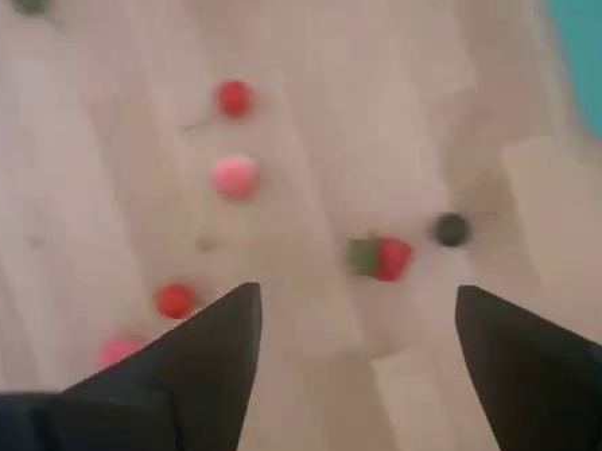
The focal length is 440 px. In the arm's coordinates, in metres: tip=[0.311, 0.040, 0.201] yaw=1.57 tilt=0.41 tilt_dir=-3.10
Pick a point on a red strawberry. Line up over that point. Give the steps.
Red strawberry: at (381, 256)
Going straight down, the gripper lands at: (346, 277)
Error right in the picture ~ 0.023 m
Error up in the picture ~ 0.016 m
Picture right, in the arm's axes = (cos(yaw), sin(yaw)) = (cos(1.57), sin(1.57)) = (0.001, 1.000)
Picture up, in the arm's axes = (-sin(yaw), cos(yaw)) = (-1.000, 0.001)
Move = error right * picture right + error up * picture up = 0.023 * (0.001, 1.000) + 0.016 * (-1.000, 0.001) = (-0.016, 0.023) m
Goal = tip + move = (0.311, 0.040) + (-0.016, 0.023) = (0.295, 0.063) m
Distance to move = sqrt((-0.016)**2 + 0.023**2) = 0.028 m
Lined up already (within 0.02 m)? 0.028 >= 0.02, so no
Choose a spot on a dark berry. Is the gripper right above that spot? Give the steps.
Dark berry: at (451, 228)
Going straight down, the gripper lands at: (346, 277)
Error right in the picture ~ 0.074 m
Error up in the picture ~ 0.036 m
Picture right, in the arm's axes = (cos(yaw), sin(yaw)) = (cos(1.57), sin(1.57)) = (0.001, 1.000)
Picture up, in the arm's axes = (-sin(yaw), cos(yaw)) = (-1.000, 0.001)
Move = error right * picture right + error up * picture up = 0.074 * (0.001, 1.000) + 0.036 * (-1.000, 0.001) = (-0.036, 0.074) m
Goal = tip + move = (0.311, 0.040) + (-0.036, 0.074) = (0.275, 0.114) m
Distance to move = sqrt((-0.036)**2 + 0.074**2) = 0.082 m
Lined up (within 0.02 m)? 0.082 >= 0.02, so no
